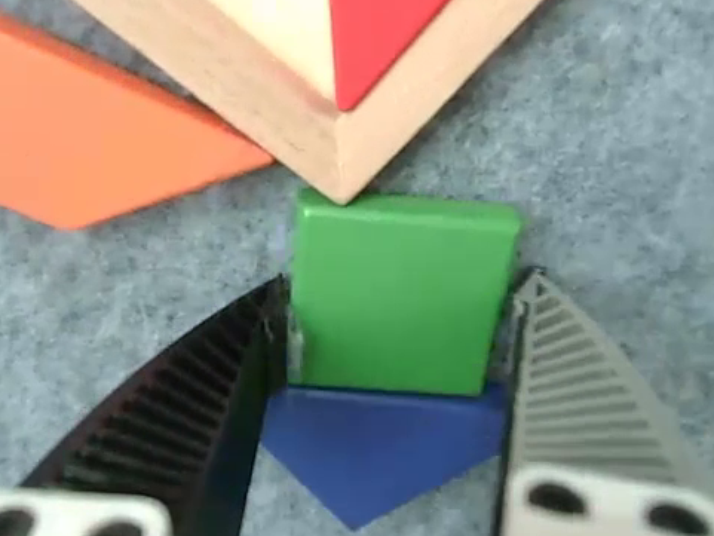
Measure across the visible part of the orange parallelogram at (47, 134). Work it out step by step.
True size ~ 2.6 cm
Edges: (16, 210), (82, 51)
Size in the image = sqrt((82 - 16)**2 + (210 - 51)**2) = 172 px
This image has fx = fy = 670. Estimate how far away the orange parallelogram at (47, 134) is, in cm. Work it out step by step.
Distance from the camera = focal length * true size / size in the image = 670 * 2.6 / 172 = 10.1 cm
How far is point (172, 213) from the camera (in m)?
0.113
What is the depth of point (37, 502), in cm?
7.3
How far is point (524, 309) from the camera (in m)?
0.110
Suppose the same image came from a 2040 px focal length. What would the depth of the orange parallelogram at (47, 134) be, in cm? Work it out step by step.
Distance from the camera = focal length * true size / size in the image = 2040 * 2.6 / 172 = 30.8 cm
